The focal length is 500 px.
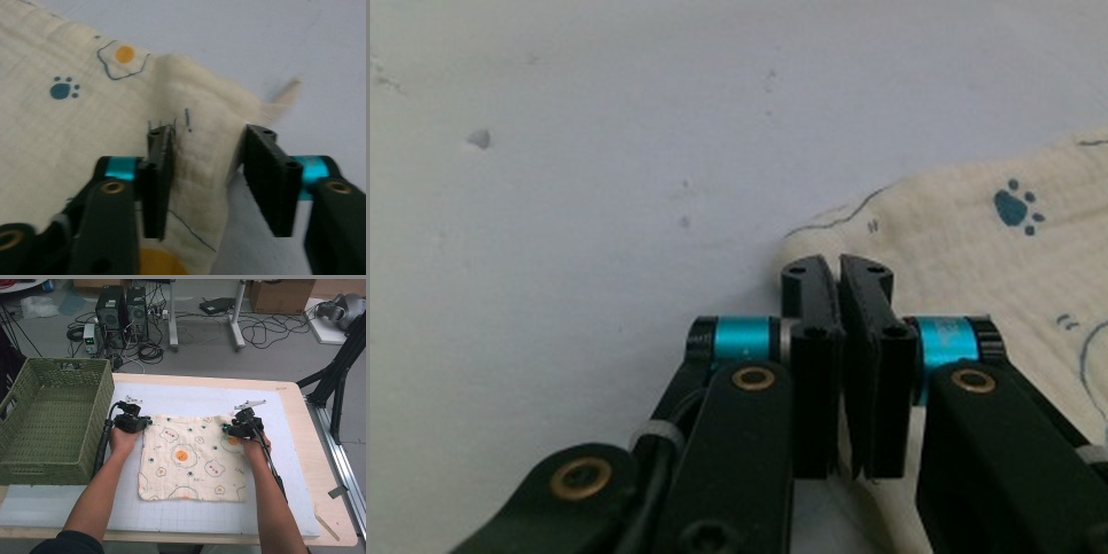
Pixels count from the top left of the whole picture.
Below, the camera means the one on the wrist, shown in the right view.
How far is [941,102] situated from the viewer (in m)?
0.159

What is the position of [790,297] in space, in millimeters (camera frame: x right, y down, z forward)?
(10, 4, 94)

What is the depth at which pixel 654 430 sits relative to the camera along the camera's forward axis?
0.068 m

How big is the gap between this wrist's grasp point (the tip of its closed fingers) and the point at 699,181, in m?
0.051

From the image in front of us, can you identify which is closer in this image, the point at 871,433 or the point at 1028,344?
the point at 871,433

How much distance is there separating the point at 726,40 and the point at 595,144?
2.43 inches

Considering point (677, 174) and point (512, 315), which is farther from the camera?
point (677, 174)

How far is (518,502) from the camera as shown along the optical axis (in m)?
0.053

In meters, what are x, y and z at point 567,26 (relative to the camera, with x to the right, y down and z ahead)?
(-0.055, -0.081, 0.166)

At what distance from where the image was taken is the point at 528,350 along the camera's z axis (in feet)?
0.364

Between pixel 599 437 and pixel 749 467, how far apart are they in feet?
0.186

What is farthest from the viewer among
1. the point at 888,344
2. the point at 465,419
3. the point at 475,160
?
the point at 475,160

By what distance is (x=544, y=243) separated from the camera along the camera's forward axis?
125 millimetres

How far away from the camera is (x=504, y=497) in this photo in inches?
3.80

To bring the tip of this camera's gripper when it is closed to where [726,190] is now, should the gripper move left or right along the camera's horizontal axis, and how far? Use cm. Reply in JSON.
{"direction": "left", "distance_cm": 2.3}

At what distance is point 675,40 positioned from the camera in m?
0.167

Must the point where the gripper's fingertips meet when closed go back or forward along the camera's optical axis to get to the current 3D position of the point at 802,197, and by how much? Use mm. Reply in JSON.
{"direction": "forward", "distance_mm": 24}

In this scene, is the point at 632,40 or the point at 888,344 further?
the point at 632,40

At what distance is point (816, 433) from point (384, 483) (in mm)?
80

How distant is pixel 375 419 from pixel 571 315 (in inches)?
1.57

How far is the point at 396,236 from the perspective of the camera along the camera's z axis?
12.4 centimetres

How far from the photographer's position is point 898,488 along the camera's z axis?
0.083 m

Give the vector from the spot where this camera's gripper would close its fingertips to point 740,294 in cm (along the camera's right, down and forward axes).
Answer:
(-1.9, -0.3, 0.8)

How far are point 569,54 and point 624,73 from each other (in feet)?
0.062

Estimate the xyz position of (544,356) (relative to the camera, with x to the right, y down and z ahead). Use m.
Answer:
(-0.041, 0.017, 0.110)

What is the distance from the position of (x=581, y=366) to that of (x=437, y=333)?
31 millimetres

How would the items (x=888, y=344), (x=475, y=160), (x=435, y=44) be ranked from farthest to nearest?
1. (x=435, y=44)
2. (x=475, y=160)
3. (x=888, y=344)
